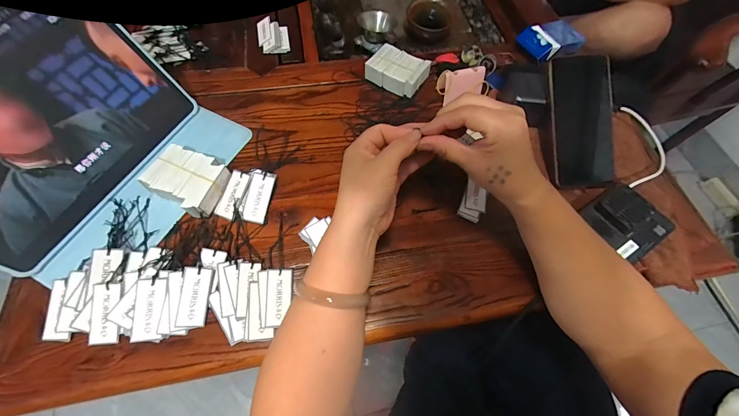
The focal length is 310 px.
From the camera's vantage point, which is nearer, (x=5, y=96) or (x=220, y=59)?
(x=5, y=96)

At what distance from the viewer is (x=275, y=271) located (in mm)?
327

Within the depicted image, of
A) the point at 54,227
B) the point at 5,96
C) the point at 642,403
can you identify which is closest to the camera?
the point at 642,403

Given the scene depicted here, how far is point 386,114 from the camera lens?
0.442 meters

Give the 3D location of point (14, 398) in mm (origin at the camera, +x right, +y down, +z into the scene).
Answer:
(-321, 173, 281)

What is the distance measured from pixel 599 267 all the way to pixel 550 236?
52mm

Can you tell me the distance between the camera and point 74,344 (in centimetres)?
29.8

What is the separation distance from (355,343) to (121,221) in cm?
29.8

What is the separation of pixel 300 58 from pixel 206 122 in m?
0.204

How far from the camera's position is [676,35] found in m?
0.639

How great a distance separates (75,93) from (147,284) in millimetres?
219

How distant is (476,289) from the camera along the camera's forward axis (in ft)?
1.107

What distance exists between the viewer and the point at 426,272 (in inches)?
13.54

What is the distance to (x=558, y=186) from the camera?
387 millimetres

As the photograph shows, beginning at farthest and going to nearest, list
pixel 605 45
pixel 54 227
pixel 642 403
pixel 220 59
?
pixel 605 45 → pixel 220 59 → pixel 54 227 → pixel 642 403

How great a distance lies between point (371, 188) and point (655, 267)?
34.6cm

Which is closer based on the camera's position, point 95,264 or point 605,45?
point 95,264

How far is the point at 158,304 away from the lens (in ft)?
0.987

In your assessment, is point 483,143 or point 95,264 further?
point 95,264

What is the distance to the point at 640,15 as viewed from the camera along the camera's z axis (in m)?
0.546

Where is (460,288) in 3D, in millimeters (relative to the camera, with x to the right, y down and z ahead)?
(99, 88, 337)

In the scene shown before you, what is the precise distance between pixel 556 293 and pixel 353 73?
39.9cm

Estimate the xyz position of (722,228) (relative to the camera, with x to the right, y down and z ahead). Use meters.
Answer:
(1.330, 0.078, 1.172)
